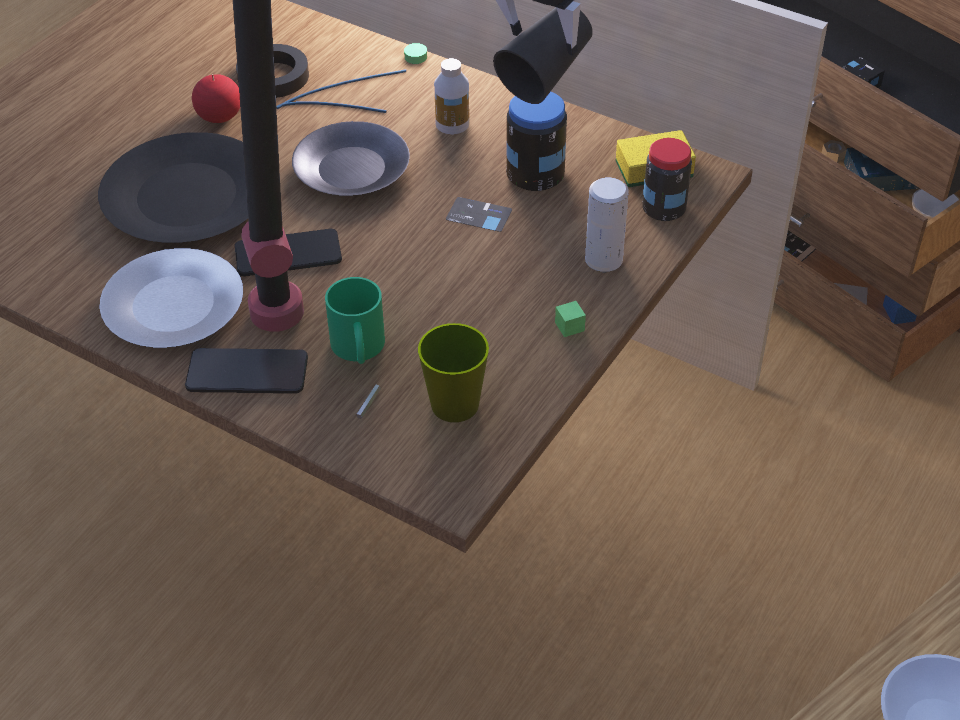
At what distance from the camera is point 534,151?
2120 millimetres

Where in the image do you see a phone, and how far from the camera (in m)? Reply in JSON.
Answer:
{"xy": [247, 370], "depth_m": 1.923}

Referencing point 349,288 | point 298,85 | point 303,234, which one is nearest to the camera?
point 349,288

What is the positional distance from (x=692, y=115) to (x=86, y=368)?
1262mm

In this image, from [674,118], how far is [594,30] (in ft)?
0.655

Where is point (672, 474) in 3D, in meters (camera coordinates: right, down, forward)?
(0.349, 0.207, 2.659)

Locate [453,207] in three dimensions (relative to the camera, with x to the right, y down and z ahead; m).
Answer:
(-0.039, -0.224, 2.155)

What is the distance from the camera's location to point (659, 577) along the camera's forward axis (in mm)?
2505

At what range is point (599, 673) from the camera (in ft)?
7.797

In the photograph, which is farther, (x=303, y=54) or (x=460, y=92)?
(x=303, y=54)

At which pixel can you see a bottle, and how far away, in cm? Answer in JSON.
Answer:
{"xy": [451, 98], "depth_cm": 222.7}

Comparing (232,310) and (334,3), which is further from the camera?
(334,3)

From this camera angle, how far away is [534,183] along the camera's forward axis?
2163mm

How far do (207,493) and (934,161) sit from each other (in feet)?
4.539

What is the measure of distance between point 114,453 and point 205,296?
2.569 feet

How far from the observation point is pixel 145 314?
6.568ft

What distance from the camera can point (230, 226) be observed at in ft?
6.893

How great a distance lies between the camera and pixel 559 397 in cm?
189.7

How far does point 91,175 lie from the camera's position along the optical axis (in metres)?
2.214
